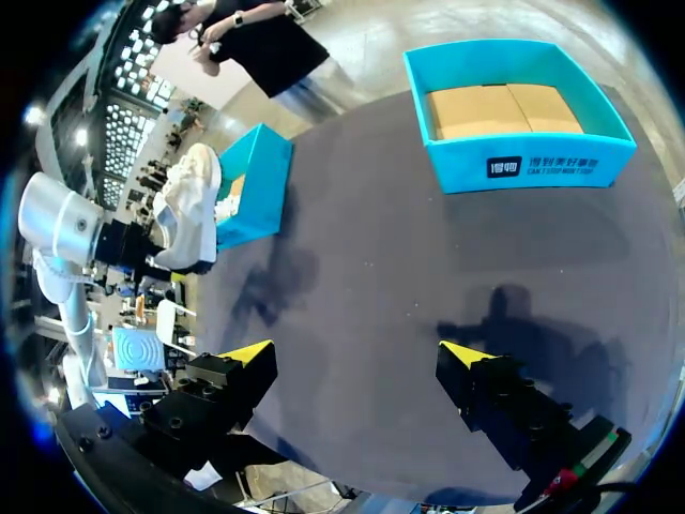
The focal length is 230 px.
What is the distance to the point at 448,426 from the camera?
0.947ft

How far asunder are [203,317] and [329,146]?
792 millimetres

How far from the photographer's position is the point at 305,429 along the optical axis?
424 millimetres

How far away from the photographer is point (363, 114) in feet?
1.659

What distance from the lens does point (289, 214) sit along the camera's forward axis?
560mm

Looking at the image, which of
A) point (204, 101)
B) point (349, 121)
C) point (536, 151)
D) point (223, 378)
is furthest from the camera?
point (204, 101)

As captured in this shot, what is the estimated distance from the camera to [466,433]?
0.270m

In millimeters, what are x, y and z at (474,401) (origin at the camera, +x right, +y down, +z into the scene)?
(46, 54, 68)

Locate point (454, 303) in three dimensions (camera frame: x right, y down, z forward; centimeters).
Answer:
(15.5, 6.4, 33.3)

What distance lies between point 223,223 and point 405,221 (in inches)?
16.89

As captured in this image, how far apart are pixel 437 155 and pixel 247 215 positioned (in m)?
0.420

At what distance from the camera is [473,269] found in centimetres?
32.7

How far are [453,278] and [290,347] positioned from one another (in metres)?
0.381

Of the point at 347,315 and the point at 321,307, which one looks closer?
the point at 347,315

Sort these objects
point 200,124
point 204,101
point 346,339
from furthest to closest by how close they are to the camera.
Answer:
point 200,124 → point 204,101 → point 346,339

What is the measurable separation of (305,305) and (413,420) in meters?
0.324

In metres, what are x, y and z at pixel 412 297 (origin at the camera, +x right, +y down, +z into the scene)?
(0.093, 0.057, 0.370)

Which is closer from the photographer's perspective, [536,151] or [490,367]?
[490,367]

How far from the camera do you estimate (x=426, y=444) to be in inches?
11.67

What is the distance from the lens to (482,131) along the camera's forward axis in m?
0.344

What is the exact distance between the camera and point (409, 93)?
0.448m

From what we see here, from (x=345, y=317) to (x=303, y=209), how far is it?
28.5 centimetres
